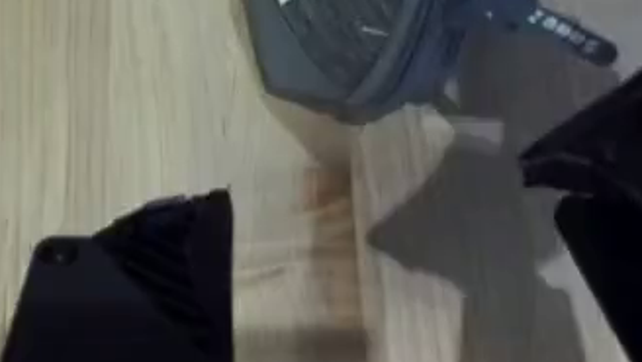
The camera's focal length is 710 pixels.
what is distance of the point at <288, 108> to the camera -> From the lens, the point at <288, 108> is about 273 mm away.
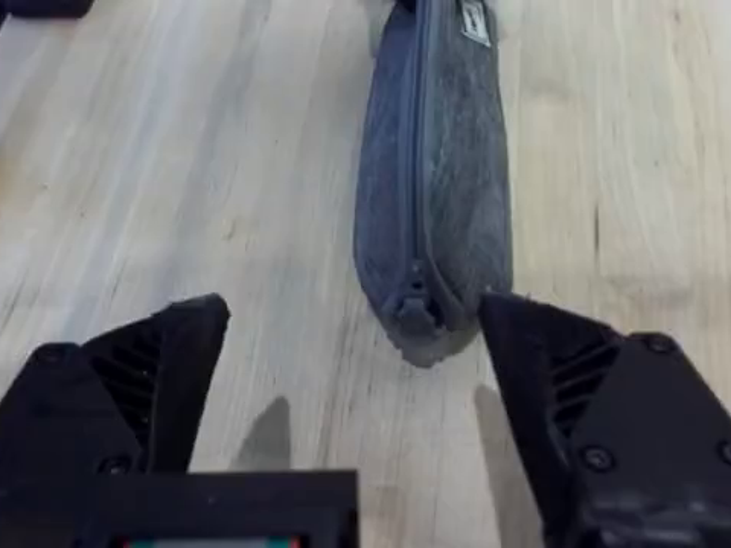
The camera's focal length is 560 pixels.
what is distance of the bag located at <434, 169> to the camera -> From the lens, the bag located at <434, 169> is about 240 mm away.
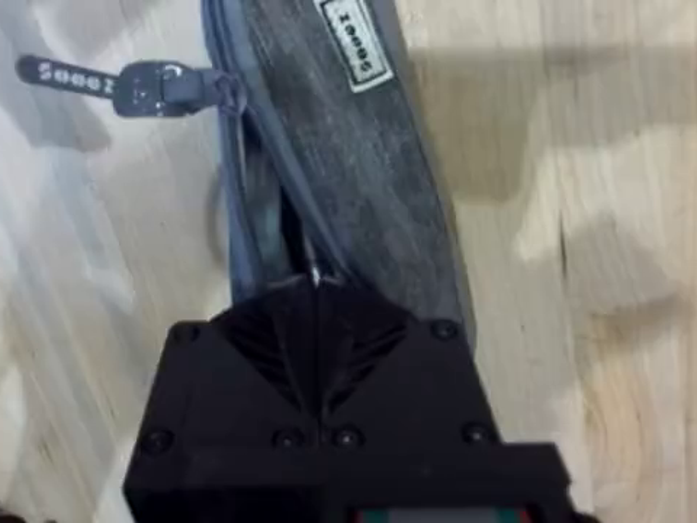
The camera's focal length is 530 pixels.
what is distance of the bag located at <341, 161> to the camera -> From the lens, the bag located at <341, 161> is about 187 mm away.
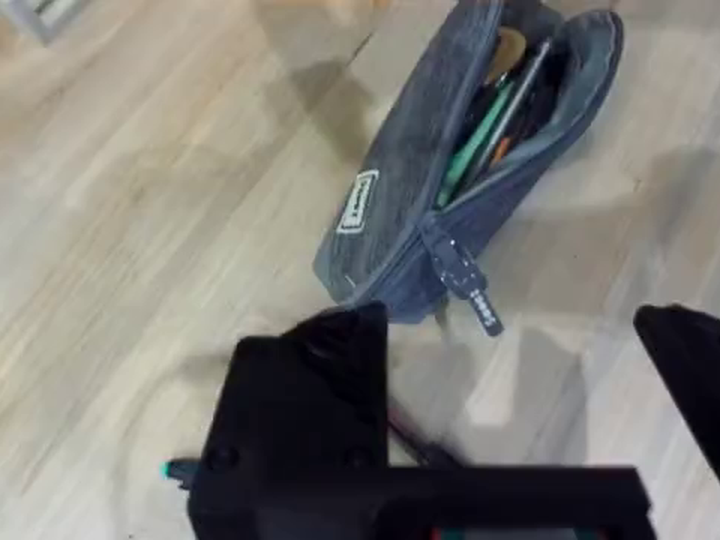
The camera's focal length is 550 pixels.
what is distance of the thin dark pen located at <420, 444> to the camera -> From the lens, the thin dark pen located at <420, 444> is about 314 mm away.
